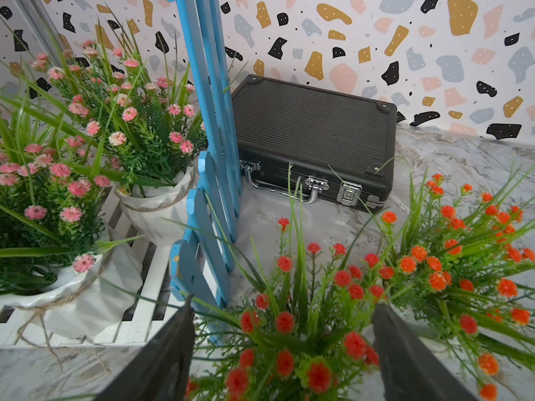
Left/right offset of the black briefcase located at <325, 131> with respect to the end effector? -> 6.2 centimetres to the right or so.
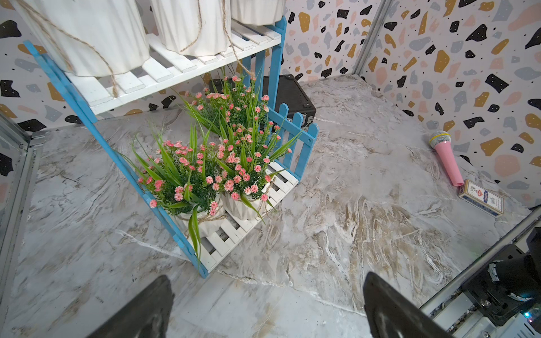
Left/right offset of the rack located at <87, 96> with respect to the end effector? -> 16.3 centimetres to the left or so.
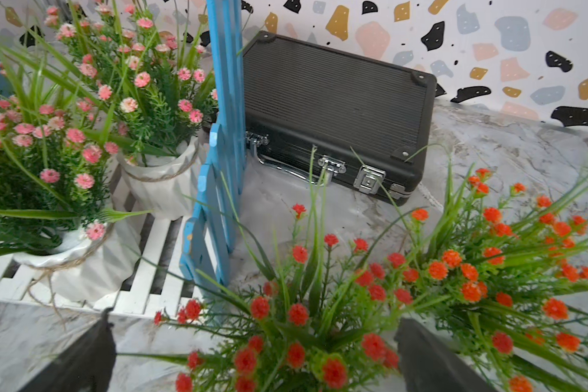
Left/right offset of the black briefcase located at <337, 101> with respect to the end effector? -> 10.4 centimetres to the right or so.
